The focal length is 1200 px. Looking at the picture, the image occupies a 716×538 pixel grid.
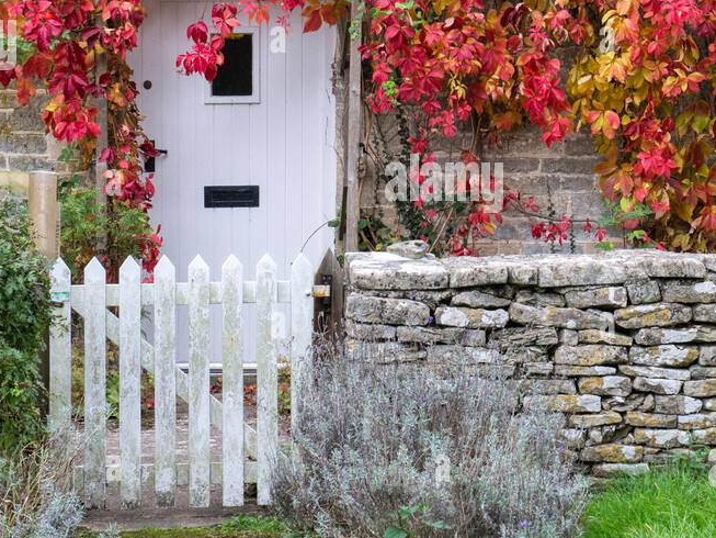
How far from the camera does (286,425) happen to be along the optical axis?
5.90 m

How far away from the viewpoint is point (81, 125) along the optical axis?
23.5ft

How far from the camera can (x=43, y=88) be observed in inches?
294

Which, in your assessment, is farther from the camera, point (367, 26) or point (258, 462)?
point (367, 26)

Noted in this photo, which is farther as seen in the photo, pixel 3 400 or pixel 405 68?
pixel 405 68

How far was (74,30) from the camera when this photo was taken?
7.17 meters

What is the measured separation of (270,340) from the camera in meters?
5.23

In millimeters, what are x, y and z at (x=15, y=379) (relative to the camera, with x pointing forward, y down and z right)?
(4817, 428, -1331)

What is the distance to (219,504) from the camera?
5.37 m

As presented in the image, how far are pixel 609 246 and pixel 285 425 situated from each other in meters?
2.55

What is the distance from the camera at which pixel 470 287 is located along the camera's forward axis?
509 cm

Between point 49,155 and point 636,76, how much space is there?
11.8 feet

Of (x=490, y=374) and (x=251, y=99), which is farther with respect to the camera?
(x=251, y=99)

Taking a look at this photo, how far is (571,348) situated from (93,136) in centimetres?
346

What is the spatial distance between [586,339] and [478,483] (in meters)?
1.25

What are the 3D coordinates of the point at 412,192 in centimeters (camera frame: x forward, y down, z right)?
(735, -47, 34)

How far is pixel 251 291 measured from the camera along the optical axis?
5.26m

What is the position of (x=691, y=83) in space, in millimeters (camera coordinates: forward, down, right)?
(7054, -1107, 1995)

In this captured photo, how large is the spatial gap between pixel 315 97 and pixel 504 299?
9.30 feet

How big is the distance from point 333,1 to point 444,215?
145 centimetres

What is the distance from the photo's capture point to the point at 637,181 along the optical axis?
23.3ft

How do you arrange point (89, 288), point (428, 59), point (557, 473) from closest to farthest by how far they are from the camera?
point (557, 473) < point (89, 288) < point (428, 59)

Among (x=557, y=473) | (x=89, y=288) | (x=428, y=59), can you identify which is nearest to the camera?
(x=557, y=473)
